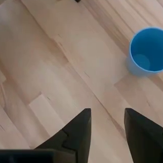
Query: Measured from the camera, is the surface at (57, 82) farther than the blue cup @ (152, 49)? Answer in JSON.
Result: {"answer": true}
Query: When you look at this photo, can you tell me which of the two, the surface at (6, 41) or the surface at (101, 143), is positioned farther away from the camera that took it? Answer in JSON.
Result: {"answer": "surface at (6, 41)"}
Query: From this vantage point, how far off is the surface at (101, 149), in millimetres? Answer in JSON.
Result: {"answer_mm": 351}
